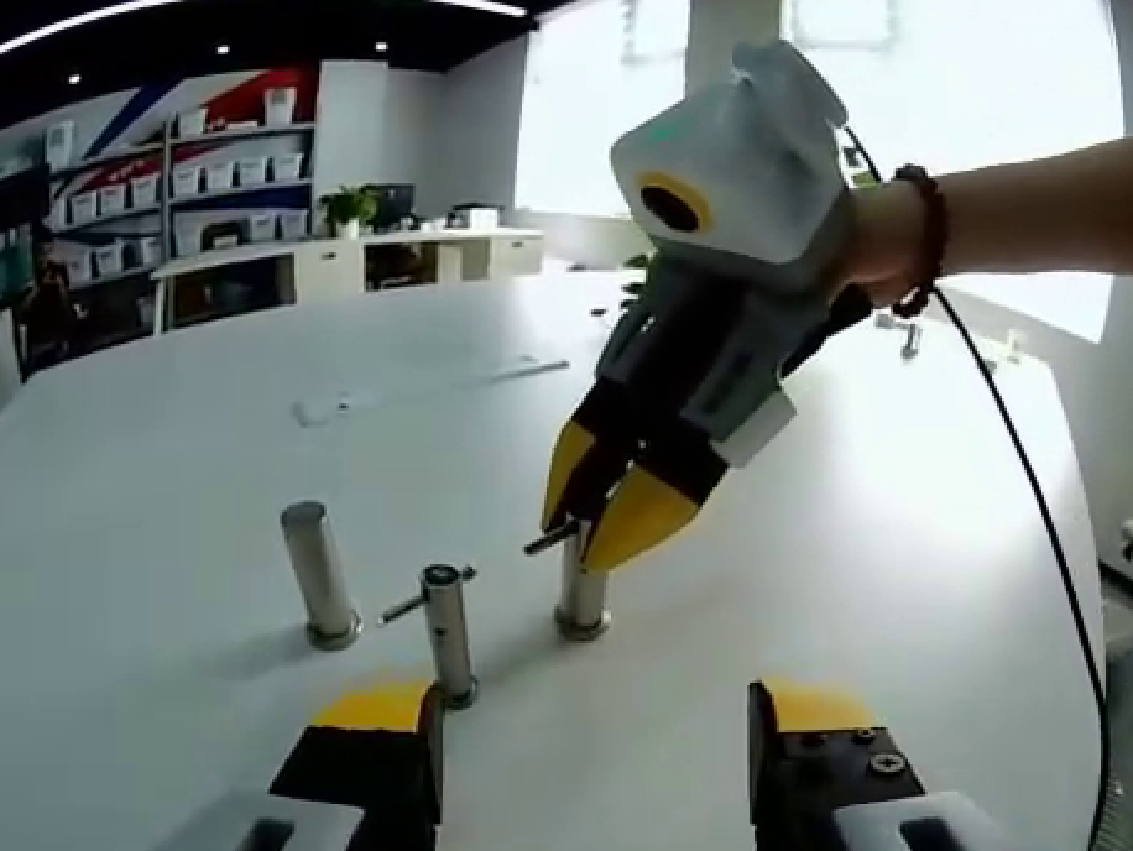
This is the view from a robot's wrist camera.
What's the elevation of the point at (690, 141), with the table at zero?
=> 0.200 metres.
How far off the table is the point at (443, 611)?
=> 0.053 metres.
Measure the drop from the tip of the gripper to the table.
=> 0.071 metres.
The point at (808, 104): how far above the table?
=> 0.219 metres.
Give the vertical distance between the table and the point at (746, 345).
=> 0.133 metres.
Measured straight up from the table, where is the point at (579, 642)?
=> 0.000 metres.
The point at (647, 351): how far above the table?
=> 0.121 metres.
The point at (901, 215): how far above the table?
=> 0.195 metres.
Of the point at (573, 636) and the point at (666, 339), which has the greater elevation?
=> The point at (666, 339).
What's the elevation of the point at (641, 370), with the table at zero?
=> 0.114 metres.
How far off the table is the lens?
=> 0.175 metres.
